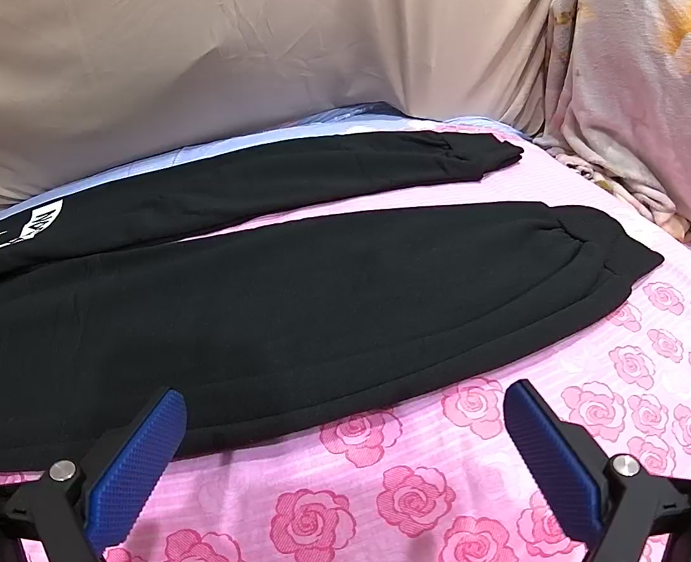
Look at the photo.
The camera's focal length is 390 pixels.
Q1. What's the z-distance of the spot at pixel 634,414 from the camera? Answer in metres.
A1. 0.159 metres

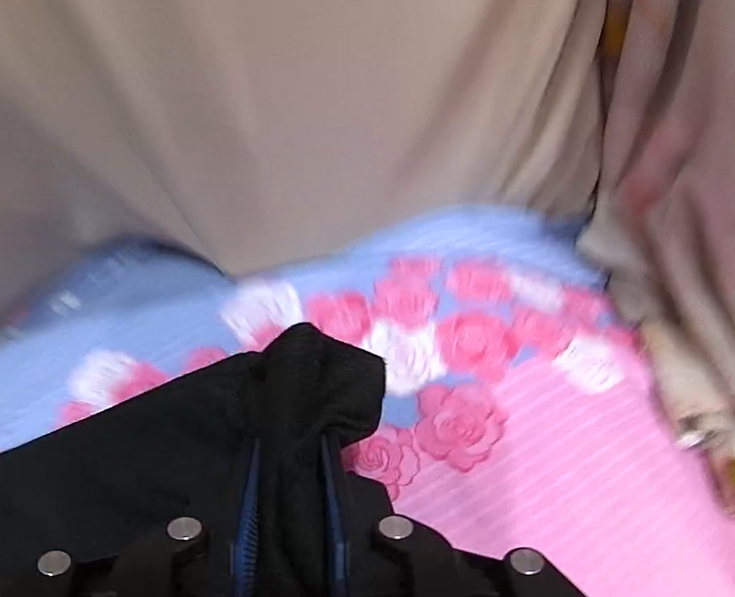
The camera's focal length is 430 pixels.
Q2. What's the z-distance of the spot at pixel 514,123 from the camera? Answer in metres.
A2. 0.237 metres

